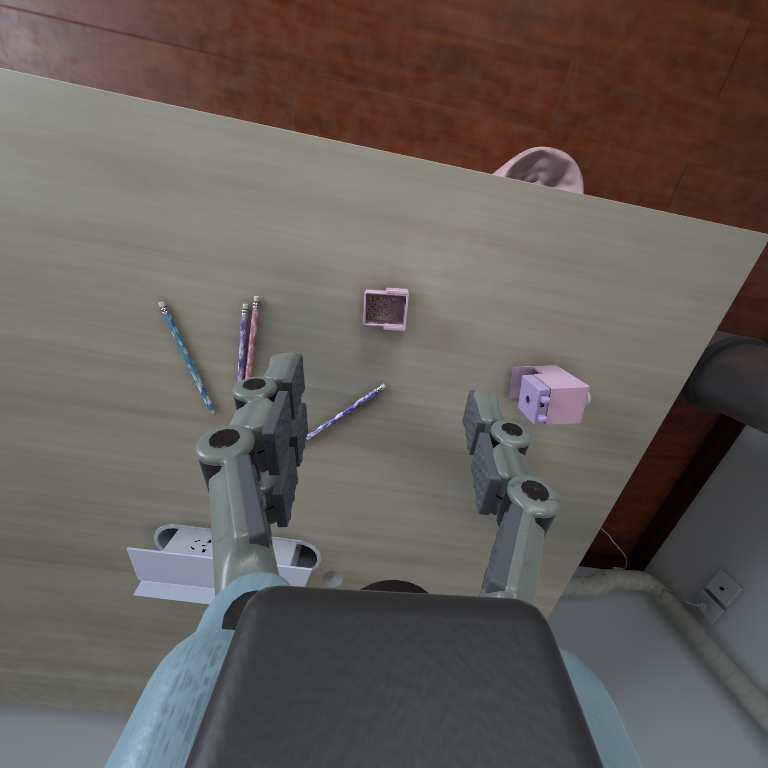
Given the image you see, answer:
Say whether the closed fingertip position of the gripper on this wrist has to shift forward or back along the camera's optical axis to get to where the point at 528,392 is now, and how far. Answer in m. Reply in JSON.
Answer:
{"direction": "forward", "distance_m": 0.226}

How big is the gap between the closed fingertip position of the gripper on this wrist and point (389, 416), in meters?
0.30

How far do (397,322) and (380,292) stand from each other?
4.7 centimetres

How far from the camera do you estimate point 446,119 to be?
927 mm

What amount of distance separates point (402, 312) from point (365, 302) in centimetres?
5.3

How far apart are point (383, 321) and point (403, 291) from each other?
4.9 cm

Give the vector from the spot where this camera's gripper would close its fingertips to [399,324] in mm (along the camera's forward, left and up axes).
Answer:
(231, -18, 83)

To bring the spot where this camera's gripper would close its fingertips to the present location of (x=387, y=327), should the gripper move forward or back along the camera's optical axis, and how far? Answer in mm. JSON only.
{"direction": "forward", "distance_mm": 223}

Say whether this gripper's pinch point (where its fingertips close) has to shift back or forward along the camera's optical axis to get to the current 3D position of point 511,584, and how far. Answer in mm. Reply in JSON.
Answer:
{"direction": "back", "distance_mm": 75}

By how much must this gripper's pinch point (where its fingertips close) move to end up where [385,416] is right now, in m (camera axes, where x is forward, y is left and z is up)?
(0.298, -0.001, -0.035)

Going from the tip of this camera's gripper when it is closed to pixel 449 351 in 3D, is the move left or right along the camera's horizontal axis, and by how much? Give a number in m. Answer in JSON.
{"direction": "right", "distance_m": 0.085}

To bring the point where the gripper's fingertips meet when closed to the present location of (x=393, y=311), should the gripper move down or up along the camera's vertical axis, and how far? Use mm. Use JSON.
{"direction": "up", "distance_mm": 101}

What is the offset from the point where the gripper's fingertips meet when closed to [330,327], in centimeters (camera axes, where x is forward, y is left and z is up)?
(25.0, 6.8, 8.3)

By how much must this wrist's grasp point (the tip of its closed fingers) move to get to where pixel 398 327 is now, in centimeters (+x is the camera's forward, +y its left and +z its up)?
(22.3, -1.6, 7.8)

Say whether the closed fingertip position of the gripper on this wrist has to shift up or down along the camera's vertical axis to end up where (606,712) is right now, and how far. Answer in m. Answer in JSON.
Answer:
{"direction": "down", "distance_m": 0.032}

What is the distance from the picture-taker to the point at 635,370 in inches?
16.45

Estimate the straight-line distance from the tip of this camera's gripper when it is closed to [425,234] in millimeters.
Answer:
281

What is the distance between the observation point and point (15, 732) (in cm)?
75.0

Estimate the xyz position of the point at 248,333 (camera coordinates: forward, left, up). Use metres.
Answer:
(0.398, 0.173, 0.064)

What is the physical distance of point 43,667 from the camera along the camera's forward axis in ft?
2.20
